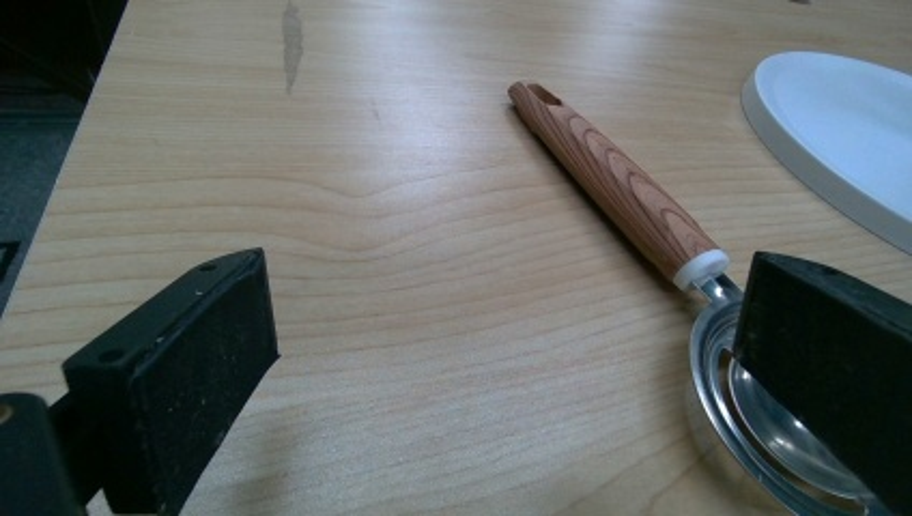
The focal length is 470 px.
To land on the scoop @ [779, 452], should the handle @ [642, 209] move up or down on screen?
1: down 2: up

1

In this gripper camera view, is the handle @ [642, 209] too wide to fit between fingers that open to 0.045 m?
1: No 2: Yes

1

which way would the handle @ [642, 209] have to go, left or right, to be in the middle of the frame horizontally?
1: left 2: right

1

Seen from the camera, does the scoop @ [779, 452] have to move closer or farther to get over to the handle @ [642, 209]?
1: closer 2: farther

2

